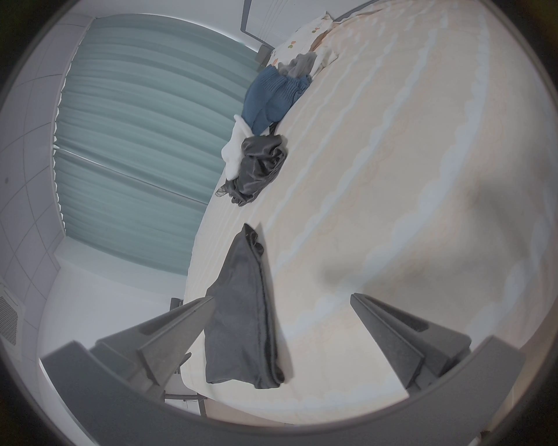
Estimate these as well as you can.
Q: whats closer to the camera point (385,241) or point (252,271)
A: Point (385,241).
Q: Could you figure out which of point (214,147) and point (213,103) is farther away?
A: Point (214,147).
Q: What's the distance to point (191,126) from the camera position?
A: Around 1.186 m.
